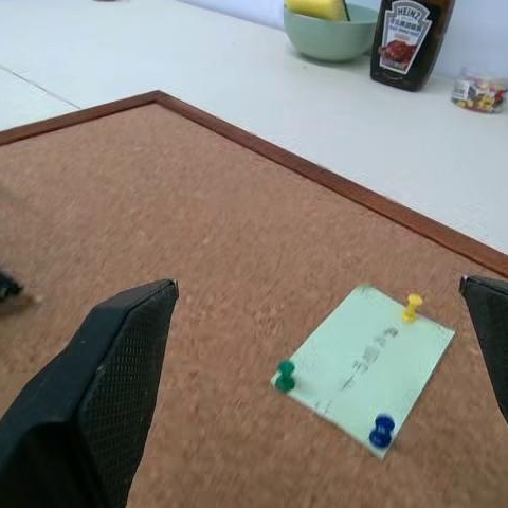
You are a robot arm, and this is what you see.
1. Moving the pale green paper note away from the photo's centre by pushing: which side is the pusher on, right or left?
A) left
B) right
A
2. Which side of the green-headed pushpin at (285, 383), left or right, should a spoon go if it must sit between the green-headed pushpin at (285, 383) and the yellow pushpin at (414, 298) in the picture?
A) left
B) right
B
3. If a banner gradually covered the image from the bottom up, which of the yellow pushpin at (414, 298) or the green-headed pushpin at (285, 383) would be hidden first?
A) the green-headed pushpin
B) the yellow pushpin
A
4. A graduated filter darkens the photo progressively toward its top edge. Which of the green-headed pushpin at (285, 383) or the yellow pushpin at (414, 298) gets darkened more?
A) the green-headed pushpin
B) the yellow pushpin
B
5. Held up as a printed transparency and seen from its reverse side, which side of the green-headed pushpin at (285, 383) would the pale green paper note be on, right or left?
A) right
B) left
B
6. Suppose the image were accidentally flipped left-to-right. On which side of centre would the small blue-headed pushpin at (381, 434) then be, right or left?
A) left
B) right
A
